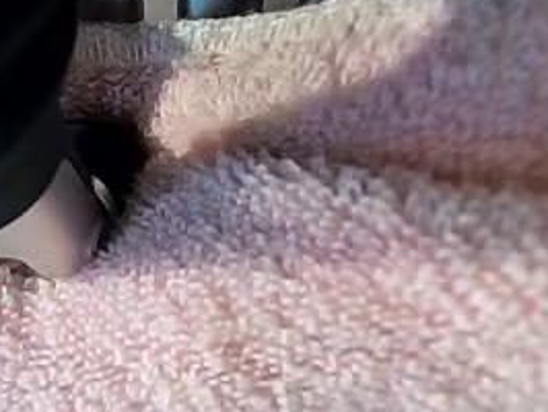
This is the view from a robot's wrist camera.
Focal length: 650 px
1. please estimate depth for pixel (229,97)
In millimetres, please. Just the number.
97
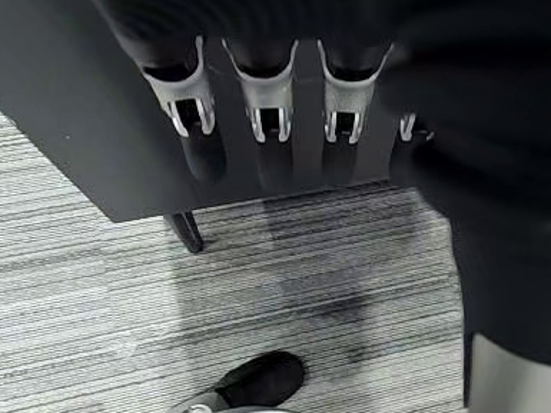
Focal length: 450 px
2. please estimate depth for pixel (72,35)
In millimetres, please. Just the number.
222
